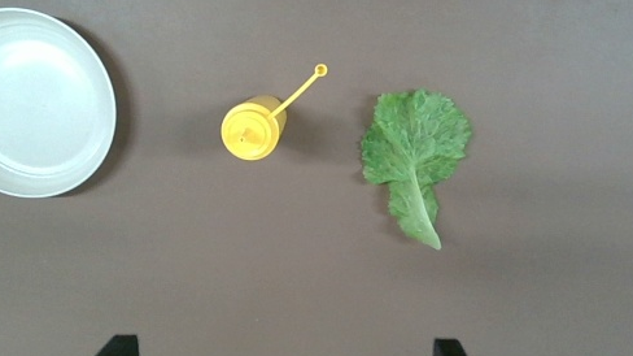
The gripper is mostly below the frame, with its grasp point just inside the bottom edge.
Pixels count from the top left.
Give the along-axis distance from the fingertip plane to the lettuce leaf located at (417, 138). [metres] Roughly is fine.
0.38
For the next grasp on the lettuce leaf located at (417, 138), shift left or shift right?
right
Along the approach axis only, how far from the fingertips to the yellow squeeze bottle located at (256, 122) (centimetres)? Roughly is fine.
25
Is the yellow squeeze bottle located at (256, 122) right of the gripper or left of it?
left
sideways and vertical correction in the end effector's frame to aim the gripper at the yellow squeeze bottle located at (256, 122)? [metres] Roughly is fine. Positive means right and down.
[-0.04, -0.07]
